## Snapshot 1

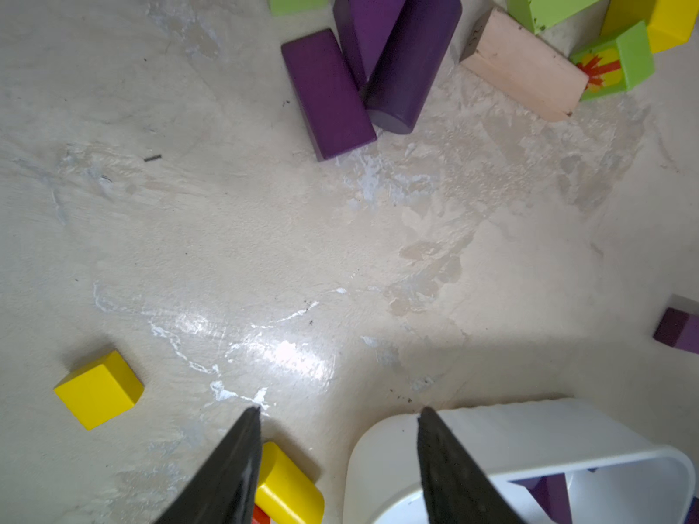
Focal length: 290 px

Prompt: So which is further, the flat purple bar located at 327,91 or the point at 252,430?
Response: The flat purple bar located at 327,91 is farther.

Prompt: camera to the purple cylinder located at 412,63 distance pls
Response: Somewhere near 13.9 centimetres.

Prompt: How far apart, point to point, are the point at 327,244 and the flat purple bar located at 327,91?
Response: It comes to 8.0 centimetres.

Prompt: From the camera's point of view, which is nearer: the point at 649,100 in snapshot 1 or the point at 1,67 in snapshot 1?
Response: The point at 1,67 in snapshot 1 is the nearer one.

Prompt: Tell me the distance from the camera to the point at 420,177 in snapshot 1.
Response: Roughly 18.5 centimetres.

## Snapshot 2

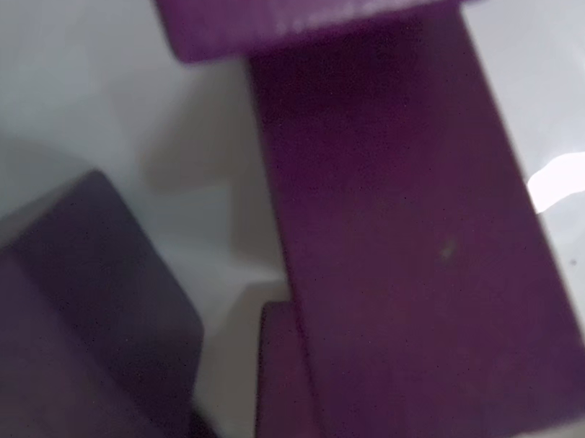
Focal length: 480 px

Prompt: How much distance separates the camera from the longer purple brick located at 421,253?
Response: Close to 5.4 centimetres.

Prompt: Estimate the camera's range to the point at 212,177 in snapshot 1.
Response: Roughly 15.9 centimetres.

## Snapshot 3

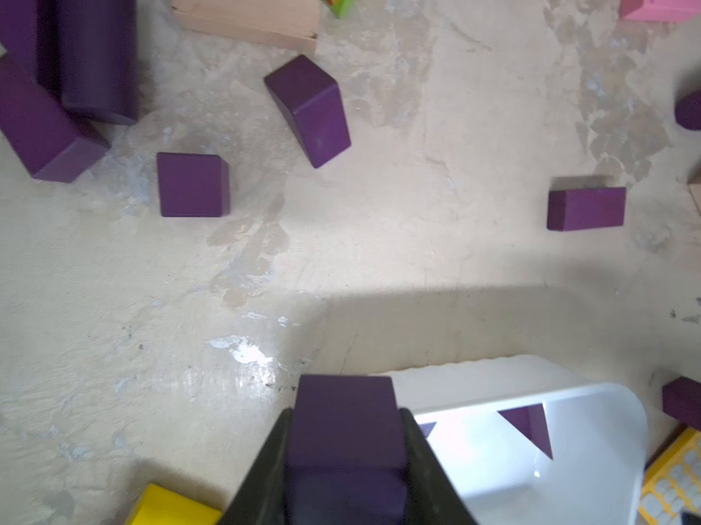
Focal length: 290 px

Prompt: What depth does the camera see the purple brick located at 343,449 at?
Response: I'd estimate 7.4 centimetres.

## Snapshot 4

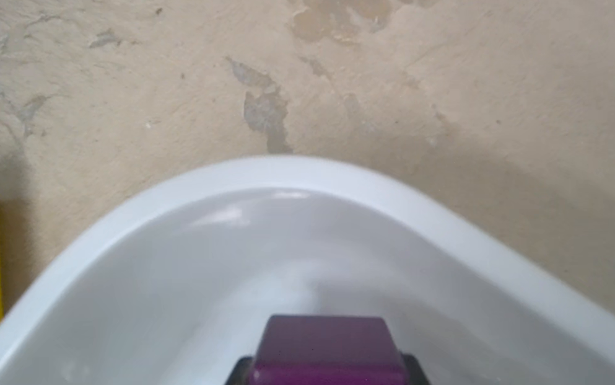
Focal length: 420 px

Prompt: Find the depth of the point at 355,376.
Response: About 8.1 centimetres from the camera.

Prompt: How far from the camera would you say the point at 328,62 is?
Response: Around 14.6 centimetres.

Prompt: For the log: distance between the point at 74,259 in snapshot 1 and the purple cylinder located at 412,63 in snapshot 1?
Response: Estimated: 20.0 centimetres.

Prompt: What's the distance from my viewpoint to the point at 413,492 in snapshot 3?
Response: About 7.2 centimetres.

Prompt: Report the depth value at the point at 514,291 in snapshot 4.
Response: Close to 6.1 centimetres.

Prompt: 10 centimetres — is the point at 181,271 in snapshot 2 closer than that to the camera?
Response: yes

